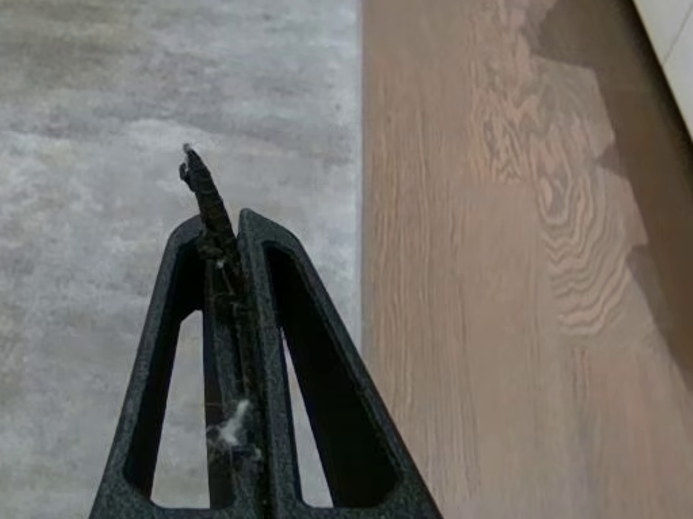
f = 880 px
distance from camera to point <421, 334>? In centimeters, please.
Depth: 122 cm.
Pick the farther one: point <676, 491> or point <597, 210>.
Point <597, 210> is farther.
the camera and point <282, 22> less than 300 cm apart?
yes
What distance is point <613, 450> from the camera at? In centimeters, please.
Maybe 114 cm.
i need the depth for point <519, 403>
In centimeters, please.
It's 116 cm away.
